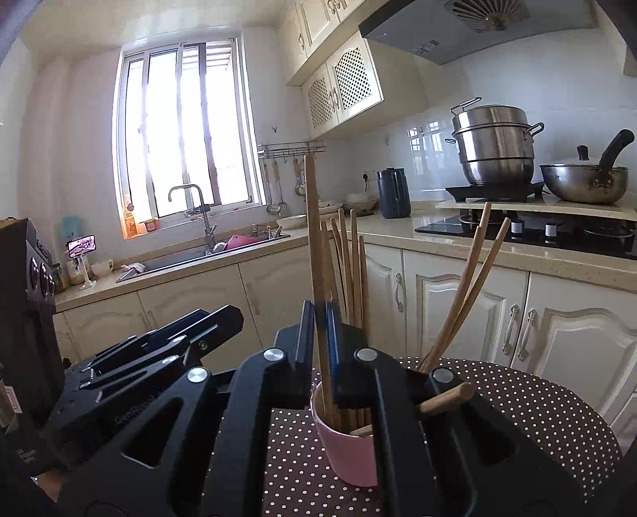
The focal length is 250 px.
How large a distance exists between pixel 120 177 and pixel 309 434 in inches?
65.36

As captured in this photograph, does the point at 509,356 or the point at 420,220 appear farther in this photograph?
the point at 420,220

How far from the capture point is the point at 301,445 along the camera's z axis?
0.205 metres

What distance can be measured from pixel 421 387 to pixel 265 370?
0.165ft

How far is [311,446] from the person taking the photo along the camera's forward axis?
0.203 metres

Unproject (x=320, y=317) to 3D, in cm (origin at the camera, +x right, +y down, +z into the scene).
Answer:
(0.0, 3.5, 11.4)

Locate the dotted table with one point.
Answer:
[538, 401]

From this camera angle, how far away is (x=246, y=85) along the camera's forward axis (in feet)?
4.425

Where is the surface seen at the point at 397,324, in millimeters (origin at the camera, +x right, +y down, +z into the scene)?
(284, 292, 836)

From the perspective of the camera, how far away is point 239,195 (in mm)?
1525

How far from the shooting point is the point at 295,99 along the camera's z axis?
150.3 cm

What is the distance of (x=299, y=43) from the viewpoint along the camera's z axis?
1138 mm

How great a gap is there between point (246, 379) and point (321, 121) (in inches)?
62.57

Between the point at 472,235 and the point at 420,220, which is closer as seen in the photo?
the point at 472,235

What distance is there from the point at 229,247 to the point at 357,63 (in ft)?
3.631

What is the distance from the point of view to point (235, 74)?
1371 mm

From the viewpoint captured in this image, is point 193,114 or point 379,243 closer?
point 379,243

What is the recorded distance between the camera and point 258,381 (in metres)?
0.063
